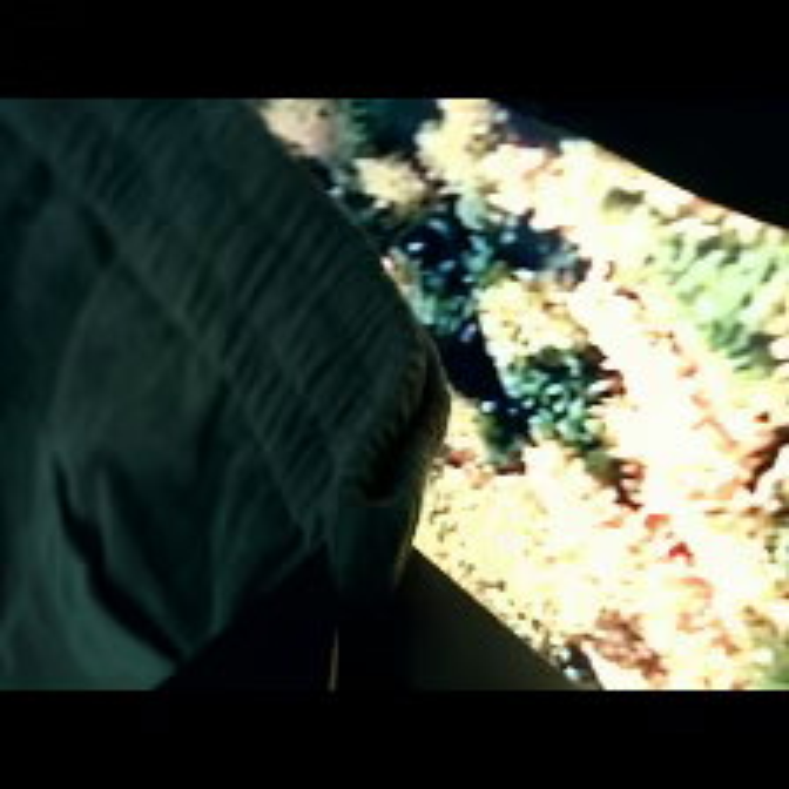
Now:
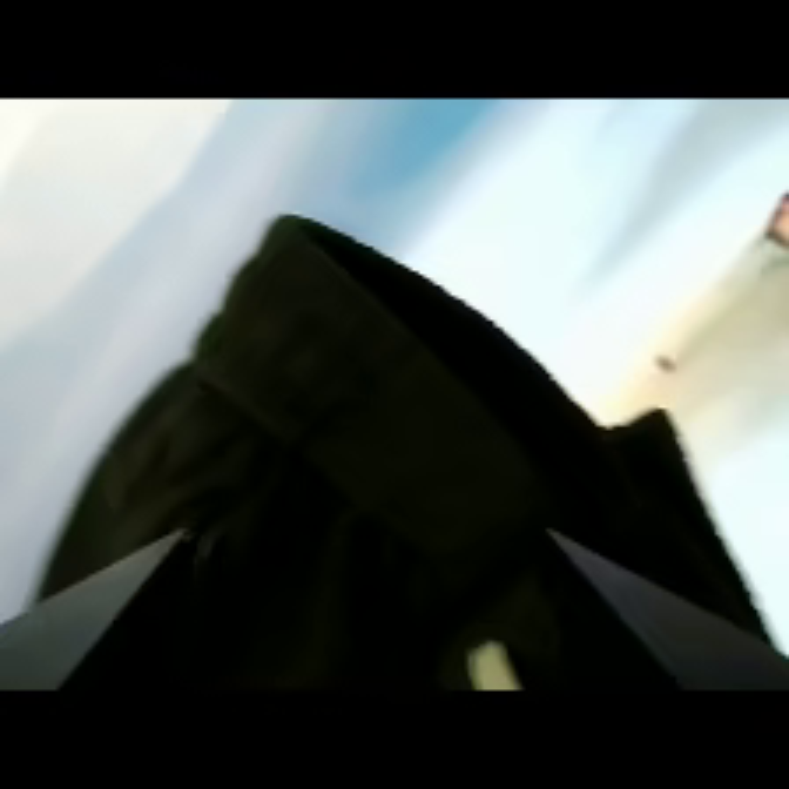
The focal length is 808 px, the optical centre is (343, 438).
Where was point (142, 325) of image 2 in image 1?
out of view
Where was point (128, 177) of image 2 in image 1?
out of view
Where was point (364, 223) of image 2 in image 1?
out of view
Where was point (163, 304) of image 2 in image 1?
out of view
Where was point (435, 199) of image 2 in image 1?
out of view
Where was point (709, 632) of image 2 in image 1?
on the gripper
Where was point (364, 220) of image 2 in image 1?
out of view
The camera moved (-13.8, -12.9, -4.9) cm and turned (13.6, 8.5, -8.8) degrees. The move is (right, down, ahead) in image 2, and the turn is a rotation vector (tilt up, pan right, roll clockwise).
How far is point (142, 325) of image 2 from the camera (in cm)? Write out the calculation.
Same point in image 1: out of view, so can't triangulate
Depth ~ 48.4 cm
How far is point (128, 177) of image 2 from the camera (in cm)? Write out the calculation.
Same point in image 1: out of view, so can't triangulate
Depth ~ 46.9 cm
